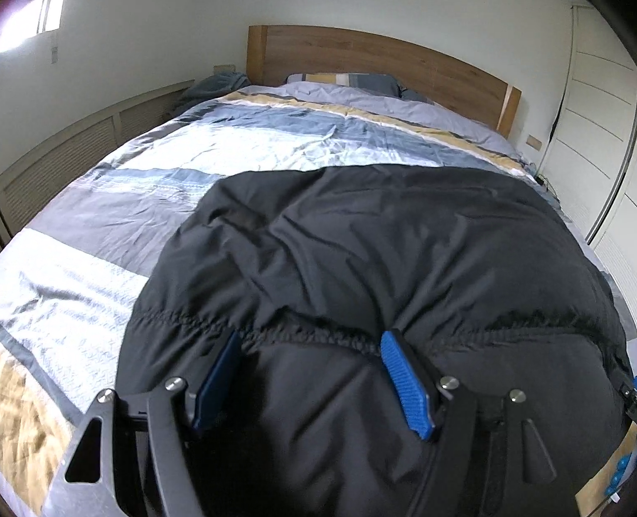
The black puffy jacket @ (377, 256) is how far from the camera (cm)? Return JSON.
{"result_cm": 14.1}
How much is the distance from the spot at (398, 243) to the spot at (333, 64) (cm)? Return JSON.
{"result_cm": 162.1}
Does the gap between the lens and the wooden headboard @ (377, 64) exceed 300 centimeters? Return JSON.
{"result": false}
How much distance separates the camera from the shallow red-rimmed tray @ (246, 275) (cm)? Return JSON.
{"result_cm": null}
